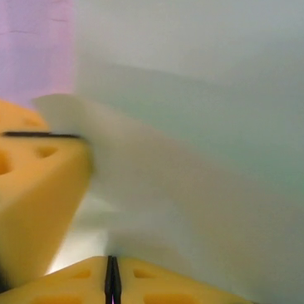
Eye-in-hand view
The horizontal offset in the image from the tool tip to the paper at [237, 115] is 2.2 cm to the right.
